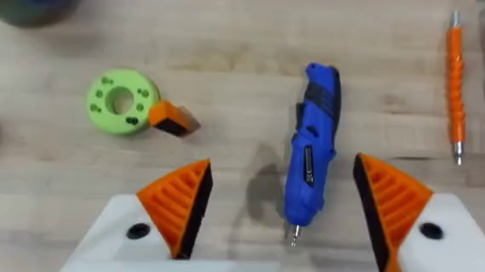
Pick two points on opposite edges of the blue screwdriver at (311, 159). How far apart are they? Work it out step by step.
True size ≈ 20.0 cm
Endpoints: (303, 226), (324, 65)
Size in pixels = sqrt((324 - 303)^2 + (226 - 65)^2) = 162 px
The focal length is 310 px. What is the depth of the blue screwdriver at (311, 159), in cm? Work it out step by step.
Depth = focal length * true size / size in pixels = 310 * 20.0 / 162 = 38.3 cm
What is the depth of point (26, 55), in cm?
43.2
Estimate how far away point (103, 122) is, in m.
0.399
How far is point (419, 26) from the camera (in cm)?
43.6
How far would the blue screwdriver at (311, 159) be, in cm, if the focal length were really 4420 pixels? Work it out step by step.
Depth = focal length * true size / size in pixels = 4420 * 20.0 / 162 = 545.7 cm
